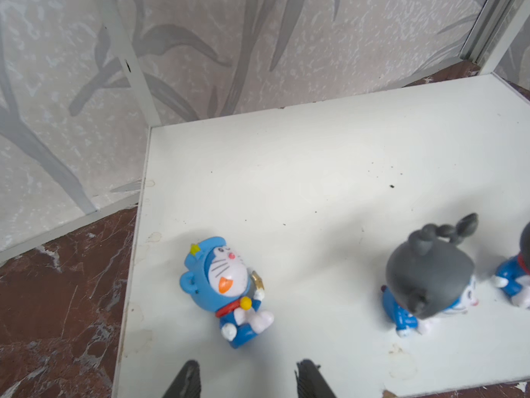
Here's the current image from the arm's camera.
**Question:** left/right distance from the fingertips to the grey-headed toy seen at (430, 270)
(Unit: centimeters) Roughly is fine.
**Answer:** Right 6 cm

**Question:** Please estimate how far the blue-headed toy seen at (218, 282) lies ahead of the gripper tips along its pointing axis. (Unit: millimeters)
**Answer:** About 27 mm

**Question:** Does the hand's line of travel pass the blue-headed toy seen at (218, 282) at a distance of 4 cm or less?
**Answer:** Yes

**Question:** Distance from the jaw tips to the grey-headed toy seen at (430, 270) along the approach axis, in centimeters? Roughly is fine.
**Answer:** About 1 cm

